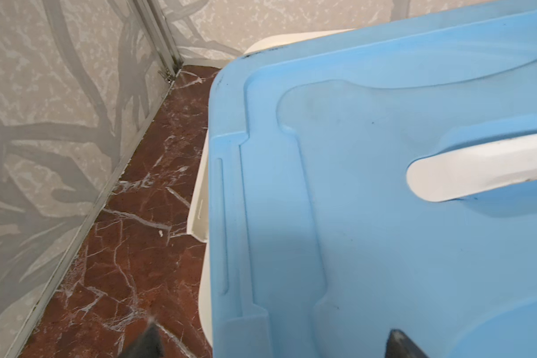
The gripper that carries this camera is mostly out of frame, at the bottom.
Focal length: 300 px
the blue lid lateral offset relative to the gripper - right 4.8 inches
axial distance tip to the blue lid - 1.5 inches
